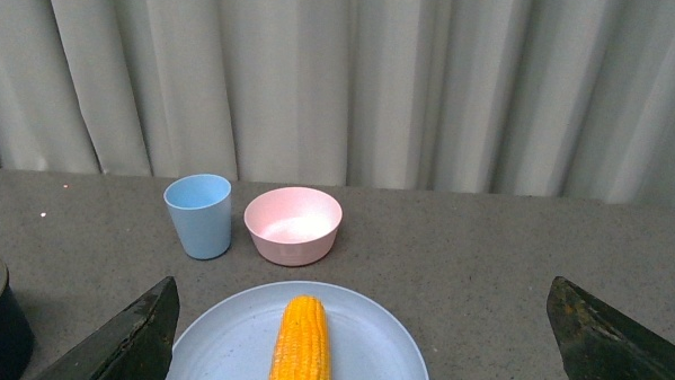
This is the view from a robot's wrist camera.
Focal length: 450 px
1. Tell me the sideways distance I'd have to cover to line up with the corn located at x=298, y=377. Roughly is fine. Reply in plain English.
2 cm to the left to line up with the corn located at x=298, y=377.
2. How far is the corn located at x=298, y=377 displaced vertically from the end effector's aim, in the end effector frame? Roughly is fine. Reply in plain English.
Offset is 23 cm down.
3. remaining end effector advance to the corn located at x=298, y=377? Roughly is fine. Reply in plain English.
About 15 cm.
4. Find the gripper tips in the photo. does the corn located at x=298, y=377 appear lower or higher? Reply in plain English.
In the photo, the corn located at x=298, y=377 appears lower than the gripper tips.
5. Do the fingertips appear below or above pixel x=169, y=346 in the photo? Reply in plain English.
The fingertips appear above pixel x=169, y=346 in the photo.
